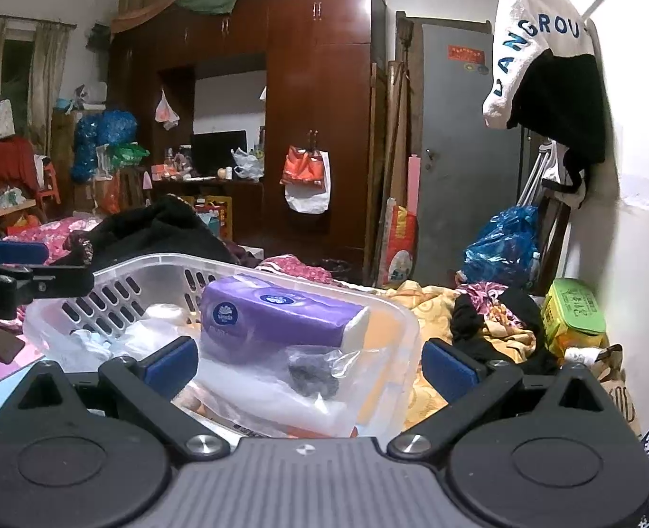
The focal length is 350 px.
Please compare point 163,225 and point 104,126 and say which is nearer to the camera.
point 163,225

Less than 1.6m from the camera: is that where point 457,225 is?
no

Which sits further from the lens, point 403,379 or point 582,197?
point 582,197

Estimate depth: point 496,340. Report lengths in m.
0.92m

